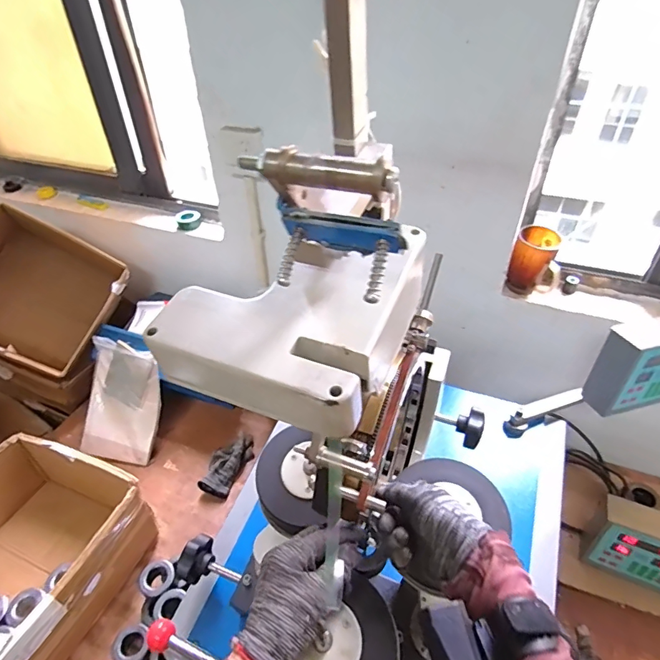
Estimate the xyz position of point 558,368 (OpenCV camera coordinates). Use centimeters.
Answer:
(47.8, 8.0, 92.8)

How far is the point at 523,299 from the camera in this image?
87.1 cm

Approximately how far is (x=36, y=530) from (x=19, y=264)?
0.714 meters

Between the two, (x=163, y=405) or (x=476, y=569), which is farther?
(x=163, y=405)

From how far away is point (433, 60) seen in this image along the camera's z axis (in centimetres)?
68.5

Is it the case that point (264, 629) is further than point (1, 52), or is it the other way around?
point (1, 52)

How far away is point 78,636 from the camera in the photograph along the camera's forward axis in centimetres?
74.4

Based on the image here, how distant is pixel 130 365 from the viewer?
1.020m

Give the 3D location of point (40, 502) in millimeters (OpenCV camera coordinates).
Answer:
(-608, 363, 931)

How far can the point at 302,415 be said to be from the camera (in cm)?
20.0

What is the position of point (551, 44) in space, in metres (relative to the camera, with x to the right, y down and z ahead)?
(0.315, -0.405, 0.629)

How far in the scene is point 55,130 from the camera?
1.244 metres

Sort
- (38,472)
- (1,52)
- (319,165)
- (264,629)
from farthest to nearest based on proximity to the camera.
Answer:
(1,52) > (38,472) > (264,629) > (319,165)

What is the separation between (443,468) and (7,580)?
2.893ft

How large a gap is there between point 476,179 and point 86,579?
94.1 cm

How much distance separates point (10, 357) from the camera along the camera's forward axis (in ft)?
3.338

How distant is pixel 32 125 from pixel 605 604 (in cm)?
177.0

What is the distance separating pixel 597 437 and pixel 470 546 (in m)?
0.781

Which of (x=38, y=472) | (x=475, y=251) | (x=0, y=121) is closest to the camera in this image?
(x=475, y=251)

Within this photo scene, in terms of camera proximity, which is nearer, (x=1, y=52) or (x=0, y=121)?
(x=1, y=52)

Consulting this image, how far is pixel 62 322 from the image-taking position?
144.8cm

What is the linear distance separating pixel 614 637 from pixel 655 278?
63.5 centimetres

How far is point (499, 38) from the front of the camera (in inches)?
25.52
